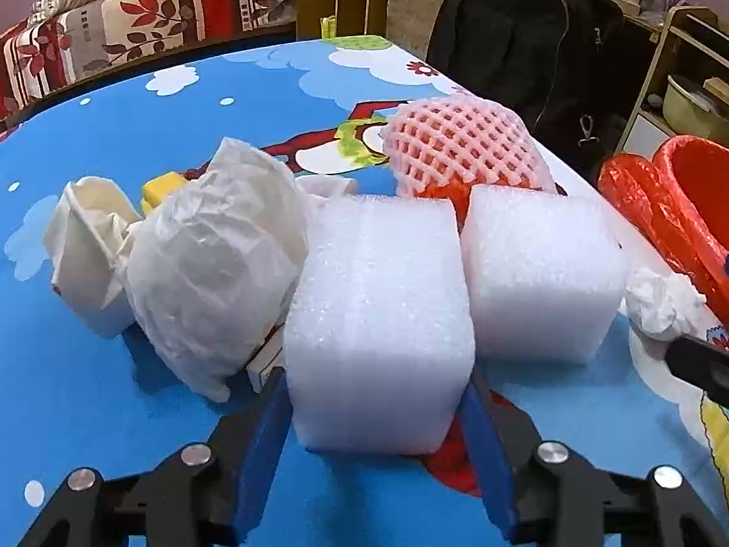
Prompt: Does the white foam block located at <378, 344> span more than 4 centimeters in width?
[a] Yes
[b] No
Response: a

Prompt: How must the white plastic bag located at <214, 264> translate in the camera frame (left/right, up/down, forward/back) to arrive where the white foam block located at <378, 344> is?
[a] right 5 centimeters, up 2 centimeters, back 1 centimeter
[b] right 5 centimeters, down 2 centimeters, back 1 centimeter
[c] left 5 centimeters, up 2 centimeters, back 1 centimeter
[d] left 5 centimeters, down 2 centimeters, back 1 centimeter
Response: b

